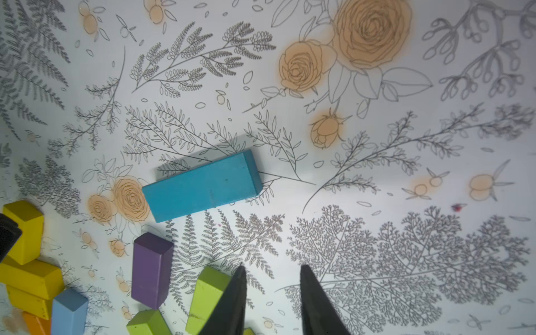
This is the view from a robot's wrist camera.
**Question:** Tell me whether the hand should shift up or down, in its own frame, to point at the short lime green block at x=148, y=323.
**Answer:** down

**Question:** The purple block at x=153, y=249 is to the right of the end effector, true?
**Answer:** no

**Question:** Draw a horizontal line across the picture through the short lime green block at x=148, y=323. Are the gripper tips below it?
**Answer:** no

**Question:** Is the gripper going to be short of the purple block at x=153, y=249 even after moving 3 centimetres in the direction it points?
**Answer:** yes

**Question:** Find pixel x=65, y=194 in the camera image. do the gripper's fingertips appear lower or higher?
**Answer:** lower

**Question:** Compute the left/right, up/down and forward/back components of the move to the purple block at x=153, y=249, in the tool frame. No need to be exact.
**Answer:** left by 10 centimetres; down by 4 centimetres; forward by 5 centimetres

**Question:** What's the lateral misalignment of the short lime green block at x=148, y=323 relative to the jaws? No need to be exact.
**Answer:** left by 12 centimetres

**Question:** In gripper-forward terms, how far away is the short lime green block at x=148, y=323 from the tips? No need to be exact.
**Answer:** ~4 centimetres

